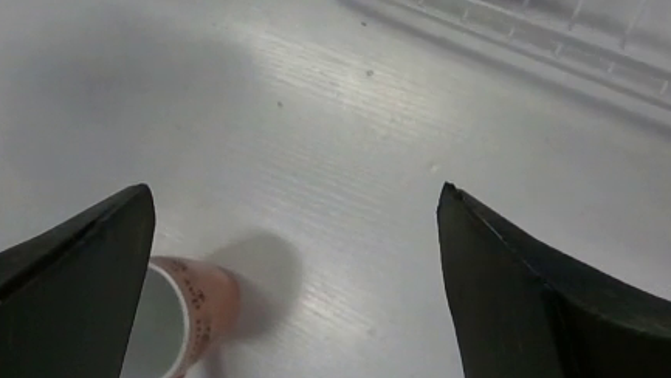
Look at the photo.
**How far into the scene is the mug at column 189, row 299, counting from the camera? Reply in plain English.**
The mug at column 189, row 299 sits about 320 millimetres away.

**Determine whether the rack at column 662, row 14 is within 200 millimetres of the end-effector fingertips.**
no

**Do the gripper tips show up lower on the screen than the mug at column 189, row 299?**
No.

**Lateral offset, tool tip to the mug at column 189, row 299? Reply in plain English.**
Around 61 millimetres to the left.

